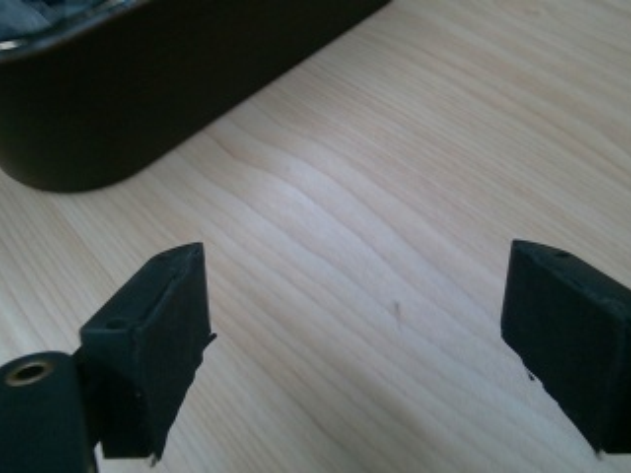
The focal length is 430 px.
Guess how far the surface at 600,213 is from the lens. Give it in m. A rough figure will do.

0.17 m.

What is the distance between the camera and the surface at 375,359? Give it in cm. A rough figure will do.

14 cm.

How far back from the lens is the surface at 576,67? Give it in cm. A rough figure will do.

22 cm.

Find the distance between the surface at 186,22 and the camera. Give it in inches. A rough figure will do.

6 in.

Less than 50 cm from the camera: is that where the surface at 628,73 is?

Yes.

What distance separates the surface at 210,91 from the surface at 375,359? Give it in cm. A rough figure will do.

13 cm.

